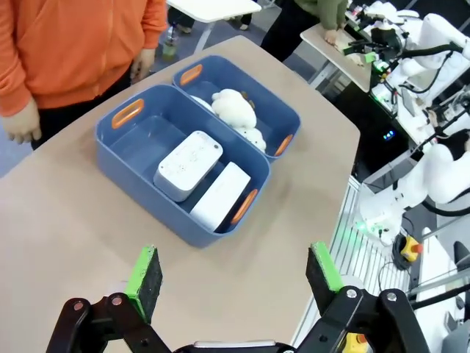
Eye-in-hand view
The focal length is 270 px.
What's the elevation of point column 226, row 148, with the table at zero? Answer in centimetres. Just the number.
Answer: 5.1
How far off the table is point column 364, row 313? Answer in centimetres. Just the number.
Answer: 36.5
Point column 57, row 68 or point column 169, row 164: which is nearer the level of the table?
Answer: point column 169, row 164
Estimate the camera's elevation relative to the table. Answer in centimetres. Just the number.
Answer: 43.6
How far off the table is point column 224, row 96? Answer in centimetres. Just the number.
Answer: 6.5
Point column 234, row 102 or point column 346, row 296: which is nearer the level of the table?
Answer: point column 234, row 102
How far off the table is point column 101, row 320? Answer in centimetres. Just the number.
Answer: 32.2
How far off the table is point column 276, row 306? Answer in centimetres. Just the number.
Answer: 0.0
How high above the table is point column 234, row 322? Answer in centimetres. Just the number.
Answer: 0.0
